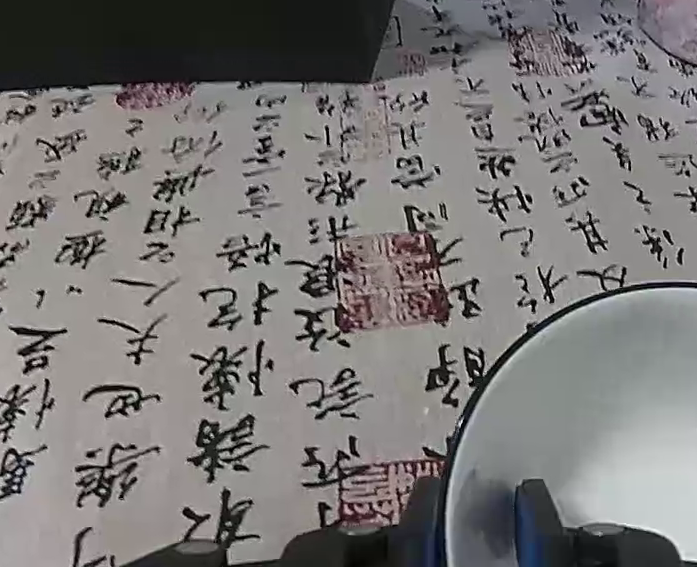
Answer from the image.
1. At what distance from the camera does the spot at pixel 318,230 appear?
301 mm
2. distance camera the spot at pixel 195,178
334 mm
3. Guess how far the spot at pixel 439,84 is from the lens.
378 mm
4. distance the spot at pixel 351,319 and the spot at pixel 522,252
73 mm
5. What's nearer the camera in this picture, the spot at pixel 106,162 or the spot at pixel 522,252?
the spot at pixel 522,252
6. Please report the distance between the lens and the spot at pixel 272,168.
335 mm
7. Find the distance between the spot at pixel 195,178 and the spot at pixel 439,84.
136 mm
